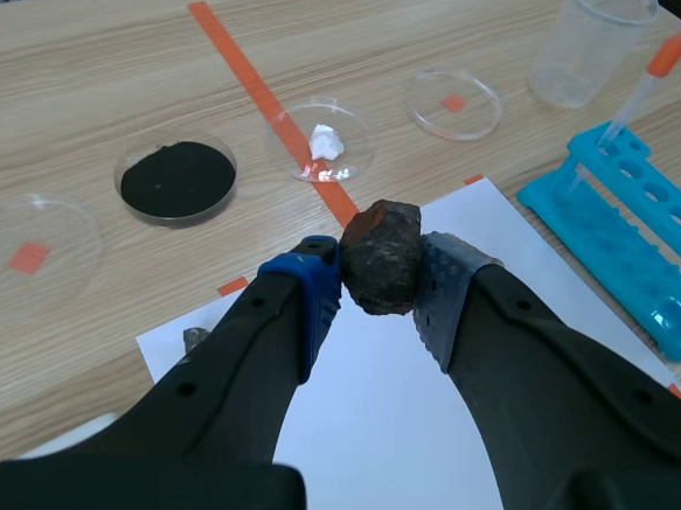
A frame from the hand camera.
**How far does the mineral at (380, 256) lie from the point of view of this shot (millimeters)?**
126 mm

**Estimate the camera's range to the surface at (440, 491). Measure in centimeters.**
25.5 cm

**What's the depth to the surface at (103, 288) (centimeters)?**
29.5 cm

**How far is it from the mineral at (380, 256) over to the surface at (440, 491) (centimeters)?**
19.0 cm

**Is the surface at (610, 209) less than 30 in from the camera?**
yep

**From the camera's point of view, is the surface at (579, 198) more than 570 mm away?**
nope

